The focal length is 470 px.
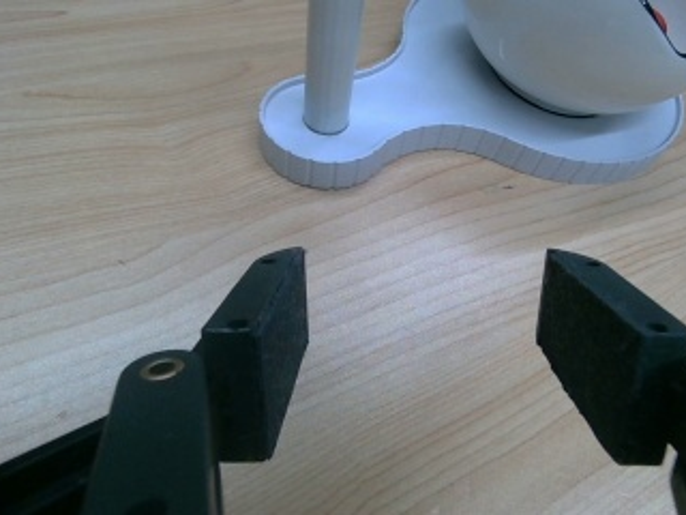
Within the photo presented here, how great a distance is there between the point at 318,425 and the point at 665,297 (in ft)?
0.530

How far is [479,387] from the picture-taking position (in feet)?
0.538

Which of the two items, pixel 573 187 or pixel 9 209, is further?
pixel 573 187

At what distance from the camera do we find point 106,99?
21.7 cm

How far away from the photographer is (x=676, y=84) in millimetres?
185

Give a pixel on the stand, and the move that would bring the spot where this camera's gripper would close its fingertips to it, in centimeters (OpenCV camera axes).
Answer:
(440, 119), offset (2.8, -7.3, 10.6)

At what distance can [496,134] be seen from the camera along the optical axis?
0.216 m

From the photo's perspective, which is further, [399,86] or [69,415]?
[399,86]

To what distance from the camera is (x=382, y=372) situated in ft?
0.537

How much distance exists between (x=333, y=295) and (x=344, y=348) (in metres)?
0.022

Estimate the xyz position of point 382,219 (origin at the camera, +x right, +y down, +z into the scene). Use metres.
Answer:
(0.017, -0.016, 0.200)

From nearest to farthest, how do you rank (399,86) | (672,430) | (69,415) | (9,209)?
(672,430) → (69,415) → (9,209) → (399,86)

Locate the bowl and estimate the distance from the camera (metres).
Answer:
(592, 48), 0.175 metres

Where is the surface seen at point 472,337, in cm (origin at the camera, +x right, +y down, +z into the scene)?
(5.0, 3.1, 17.5)

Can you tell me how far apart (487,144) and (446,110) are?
26mm

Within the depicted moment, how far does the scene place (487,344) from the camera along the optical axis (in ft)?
0.570

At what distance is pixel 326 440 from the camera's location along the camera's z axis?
14.9cm

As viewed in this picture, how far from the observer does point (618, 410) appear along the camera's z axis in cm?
7.1

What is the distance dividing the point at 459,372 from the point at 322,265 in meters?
0.066
